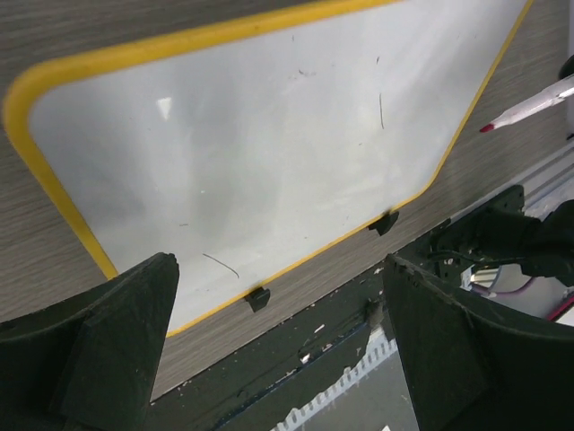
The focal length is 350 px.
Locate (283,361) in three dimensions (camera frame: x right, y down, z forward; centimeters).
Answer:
(-0.4, 14.4, 35.1)

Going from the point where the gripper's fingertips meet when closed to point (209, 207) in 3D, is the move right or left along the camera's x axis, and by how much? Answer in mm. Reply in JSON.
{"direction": "left", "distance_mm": 38}

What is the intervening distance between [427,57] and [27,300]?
29.6 cm

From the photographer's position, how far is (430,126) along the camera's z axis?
10.73 inches

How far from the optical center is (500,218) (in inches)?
17.46

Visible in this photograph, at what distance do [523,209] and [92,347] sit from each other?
60.9 cm

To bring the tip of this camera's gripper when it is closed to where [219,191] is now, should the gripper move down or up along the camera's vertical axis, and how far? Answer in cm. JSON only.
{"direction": "up", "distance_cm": 3.1}

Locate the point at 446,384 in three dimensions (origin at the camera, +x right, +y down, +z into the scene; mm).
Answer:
(42, 45, 93)

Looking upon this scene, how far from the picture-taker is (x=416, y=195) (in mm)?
363

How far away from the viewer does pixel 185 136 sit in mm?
143

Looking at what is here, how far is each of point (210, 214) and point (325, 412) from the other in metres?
0.311

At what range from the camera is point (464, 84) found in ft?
0.846

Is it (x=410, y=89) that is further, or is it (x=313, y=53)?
(x=410, y=89)

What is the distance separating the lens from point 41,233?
0.744 ft

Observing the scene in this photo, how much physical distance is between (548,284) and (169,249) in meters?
0.694

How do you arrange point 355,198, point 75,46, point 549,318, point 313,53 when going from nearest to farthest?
point 313,53 < point 75,46 < point 355,198 < point 549,318

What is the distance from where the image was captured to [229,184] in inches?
7.09

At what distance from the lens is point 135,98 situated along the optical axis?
0.392 ft

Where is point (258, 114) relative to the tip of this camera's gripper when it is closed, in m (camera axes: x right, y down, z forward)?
(-0.010, -0.064, 0.007)

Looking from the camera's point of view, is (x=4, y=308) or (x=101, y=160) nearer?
(x=101, y=160)

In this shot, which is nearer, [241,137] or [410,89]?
[241,137]

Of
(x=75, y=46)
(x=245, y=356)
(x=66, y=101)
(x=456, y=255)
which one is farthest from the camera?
(x=456, y=255)

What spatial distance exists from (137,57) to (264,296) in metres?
0.217

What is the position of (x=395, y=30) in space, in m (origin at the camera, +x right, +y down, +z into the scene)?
(0.054, -0.093, 0.175)

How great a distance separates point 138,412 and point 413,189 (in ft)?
0.995

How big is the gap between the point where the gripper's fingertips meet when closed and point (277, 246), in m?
0.112

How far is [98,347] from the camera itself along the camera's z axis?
0.084 m
